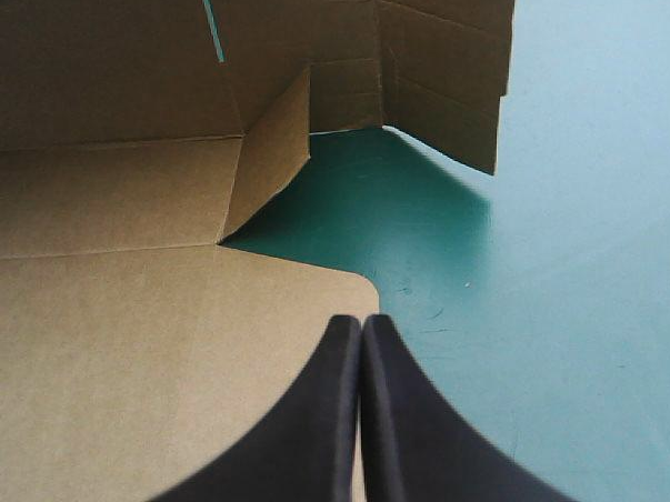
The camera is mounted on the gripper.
The TCP must translate sideways to align with the lid at column 135, row 348, by 11 centimetres to the left.
Moving straight along its axis, the tool tip reaches the level of the lid at column 135, row 348 after 14 centimetres.
